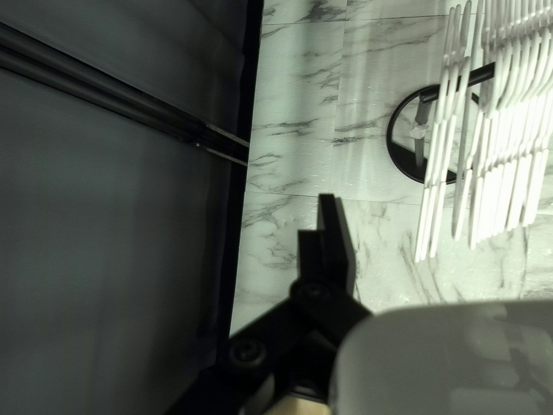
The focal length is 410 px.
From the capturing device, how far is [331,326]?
9.7 centimetres

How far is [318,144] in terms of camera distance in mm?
734

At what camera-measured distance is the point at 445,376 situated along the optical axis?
69mm

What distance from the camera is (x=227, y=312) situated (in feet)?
2.58

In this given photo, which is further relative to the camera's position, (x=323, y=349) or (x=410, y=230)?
(x=410, y=230)

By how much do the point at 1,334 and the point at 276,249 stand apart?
1.363 ft

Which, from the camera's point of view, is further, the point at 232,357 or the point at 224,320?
the point at 224,320

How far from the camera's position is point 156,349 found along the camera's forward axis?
721 millimetres

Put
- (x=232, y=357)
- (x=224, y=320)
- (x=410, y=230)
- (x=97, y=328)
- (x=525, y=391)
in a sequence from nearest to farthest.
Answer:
(x=525, y=391) < (x=232, y=357) < (x=97, y=328) < (x=410, y=230) < (x=224, y=320)

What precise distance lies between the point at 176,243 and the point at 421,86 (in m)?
0.50

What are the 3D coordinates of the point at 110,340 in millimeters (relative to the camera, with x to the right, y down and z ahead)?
(-245, 195, 620)

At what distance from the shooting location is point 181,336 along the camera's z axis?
79.6 cm

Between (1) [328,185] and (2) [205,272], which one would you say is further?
(2) [205,272]

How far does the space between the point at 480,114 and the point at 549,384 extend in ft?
1.19

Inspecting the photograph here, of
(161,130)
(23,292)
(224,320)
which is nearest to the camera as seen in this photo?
(23,292)

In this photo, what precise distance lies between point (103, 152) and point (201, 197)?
0.890ft

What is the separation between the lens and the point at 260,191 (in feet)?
2.50

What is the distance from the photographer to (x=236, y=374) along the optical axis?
9.4 cm

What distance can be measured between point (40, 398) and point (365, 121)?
1.999ft

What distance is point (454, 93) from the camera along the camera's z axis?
34.1 cm

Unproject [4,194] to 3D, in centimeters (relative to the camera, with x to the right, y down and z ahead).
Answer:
(-29.8, -1.4, 46.8)

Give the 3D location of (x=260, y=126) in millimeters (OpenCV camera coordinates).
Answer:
(-29, -146, 773)

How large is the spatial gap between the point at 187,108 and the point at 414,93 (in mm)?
395
